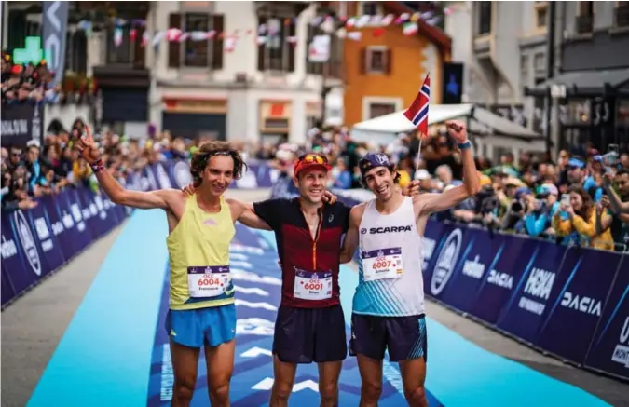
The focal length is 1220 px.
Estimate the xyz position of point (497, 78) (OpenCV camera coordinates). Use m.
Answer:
(5.17, -3.53, 34.56)

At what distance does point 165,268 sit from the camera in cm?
1844

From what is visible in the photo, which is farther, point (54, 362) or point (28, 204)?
point (28, 204)

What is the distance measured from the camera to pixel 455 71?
2641cm

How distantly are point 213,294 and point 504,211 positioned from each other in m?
8.03

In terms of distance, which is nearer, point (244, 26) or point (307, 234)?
point (307, 234)

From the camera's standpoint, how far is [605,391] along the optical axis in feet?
34.2

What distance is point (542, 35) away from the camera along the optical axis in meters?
27.9

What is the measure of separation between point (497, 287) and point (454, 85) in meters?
12.6

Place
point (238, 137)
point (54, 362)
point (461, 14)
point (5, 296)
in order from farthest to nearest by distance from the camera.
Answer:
point (238, 137) > point (461, 14) > point (5, 296) > point (54, 362)

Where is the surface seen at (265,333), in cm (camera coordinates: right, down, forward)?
(-49, 130, 1218)

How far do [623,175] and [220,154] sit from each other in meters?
5.40

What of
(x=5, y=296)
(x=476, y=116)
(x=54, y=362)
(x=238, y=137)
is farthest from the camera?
(x=238, y=137)

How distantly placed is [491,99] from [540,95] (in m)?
11.4

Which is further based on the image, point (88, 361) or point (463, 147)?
point (88, 361)

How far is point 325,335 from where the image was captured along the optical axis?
7.93 m

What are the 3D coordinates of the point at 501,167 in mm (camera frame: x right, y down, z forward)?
(2884, -560, 18812)

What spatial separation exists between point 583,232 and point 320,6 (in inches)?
1643

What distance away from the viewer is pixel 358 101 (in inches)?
2333

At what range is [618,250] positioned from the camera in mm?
12023

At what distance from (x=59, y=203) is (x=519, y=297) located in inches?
368

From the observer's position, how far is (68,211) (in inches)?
831

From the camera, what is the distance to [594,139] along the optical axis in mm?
20797
